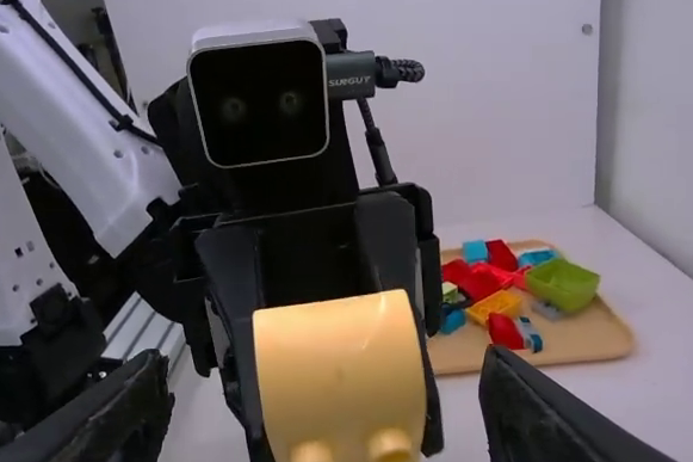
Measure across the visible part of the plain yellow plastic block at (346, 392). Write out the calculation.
True size ≈ 3.3 cm
Endpoints: (261, 405), (423, 382)
Size in pixels = √((423 - 261)² + (405 - 382)²) = 164 px
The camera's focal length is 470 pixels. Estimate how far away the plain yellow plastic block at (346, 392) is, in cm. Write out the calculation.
Depth = focal length · true size / size in pixels = 470 · 3.3 / 164 = 9.5 cm
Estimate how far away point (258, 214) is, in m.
0.177
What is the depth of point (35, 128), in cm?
27.3
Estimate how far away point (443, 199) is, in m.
0.856
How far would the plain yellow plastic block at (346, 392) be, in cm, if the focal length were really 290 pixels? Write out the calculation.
Depth = focal length · true size / size in pixels = 290 · 3.3 / 164 = 5.8 cm
